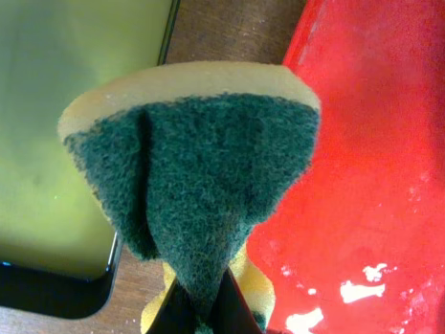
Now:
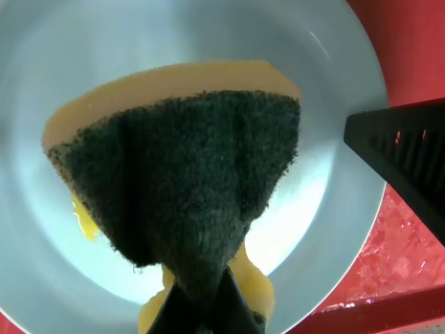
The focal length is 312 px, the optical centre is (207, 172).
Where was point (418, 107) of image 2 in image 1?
moved
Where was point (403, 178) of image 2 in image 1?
moved
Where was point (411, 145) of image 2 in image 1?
moved
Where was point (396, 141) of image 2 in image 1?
moved
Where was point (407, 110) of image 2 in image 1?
moved
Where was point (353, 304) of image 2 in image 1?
out of view
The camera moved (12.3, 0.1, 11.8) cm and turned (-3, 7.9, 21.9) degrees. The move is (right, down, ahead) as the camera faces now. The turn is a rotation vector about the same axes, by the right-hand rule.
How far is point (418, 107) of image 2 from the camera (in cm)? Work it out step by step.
Same point in image 1: it moved, so can't triangulate
Estimated depth: about 12.3 cm
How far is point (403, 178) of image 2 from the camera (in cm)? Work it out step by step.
Same point in image 1: it moved, so can't triangulate
Estimated depth: about 13.0 cm
